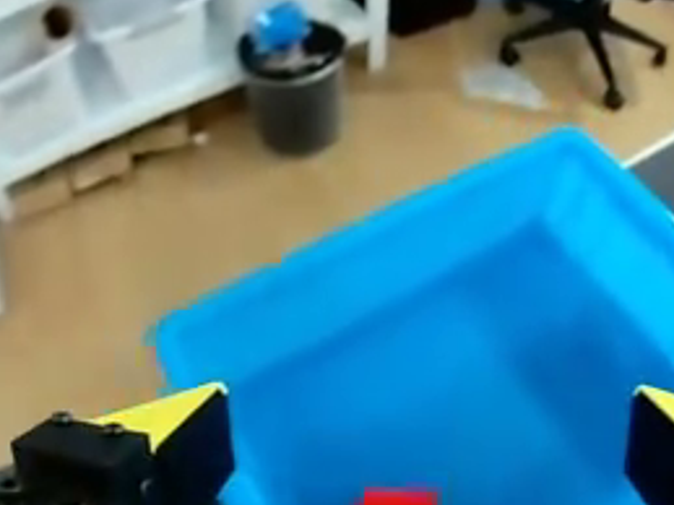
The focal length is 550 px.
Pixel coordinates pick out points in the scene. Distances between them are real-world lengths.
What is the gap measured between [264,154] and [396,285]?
3.684 ft

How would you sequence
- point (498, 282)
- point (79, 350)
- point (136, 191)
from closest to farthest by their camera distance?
point (498, 282)
point (79, 350)
point (136, 191)

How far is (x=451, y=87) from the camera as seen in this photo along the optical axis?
144.9 centimetres

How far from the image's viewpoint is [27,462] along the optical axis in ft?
0.247

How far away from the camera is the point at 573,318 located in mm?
274

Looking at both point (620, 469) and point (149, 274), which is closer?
point (620, 469)

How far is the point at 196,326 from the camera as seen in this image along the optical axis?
0.697ft

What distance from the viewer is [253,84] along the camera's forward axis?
115.5 centimetres

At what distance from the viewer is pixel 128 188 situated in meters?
1.313

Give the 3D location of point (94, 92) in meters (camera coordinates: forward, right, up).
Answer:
(1.216, -0.606, 0.369)

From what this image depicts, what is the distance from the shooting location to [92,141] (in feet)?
4.051

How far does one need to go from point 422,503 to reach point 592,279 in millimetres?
161

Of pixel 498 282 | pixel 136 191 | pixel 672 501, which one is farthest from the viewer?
pixel 136 191

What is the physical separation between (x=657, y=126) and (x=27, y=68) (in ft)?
5.265

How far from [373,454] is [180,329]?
0.105 meters

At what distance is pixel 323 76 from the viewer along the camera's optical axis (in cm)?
116.1

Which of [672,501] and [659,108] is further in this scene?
[659,108]

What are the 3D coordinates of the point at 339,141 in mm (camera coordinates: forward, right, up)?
(1352, 4, 274)

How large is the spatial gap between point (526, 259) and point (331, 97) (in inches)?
39.74

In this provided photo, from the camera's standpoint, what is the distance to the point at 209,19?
1.238m

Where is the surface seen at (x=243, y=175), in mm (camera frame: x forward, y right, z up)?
(1313, -230, 181)

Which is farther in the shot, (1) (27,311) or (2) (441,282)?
(1) (27,311)

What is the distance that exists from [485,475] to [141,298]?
1.038 metres
